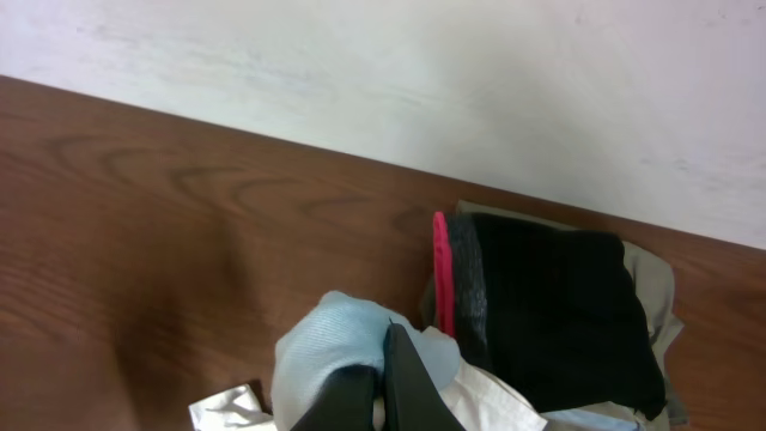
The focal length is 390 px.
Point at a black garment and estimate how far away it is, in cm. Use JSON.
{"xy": [567, 351], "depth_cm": 42.0}
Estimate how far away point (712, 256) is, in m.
0.565
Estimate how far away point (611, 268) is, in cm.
47.1
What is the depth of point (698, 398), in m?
0.479
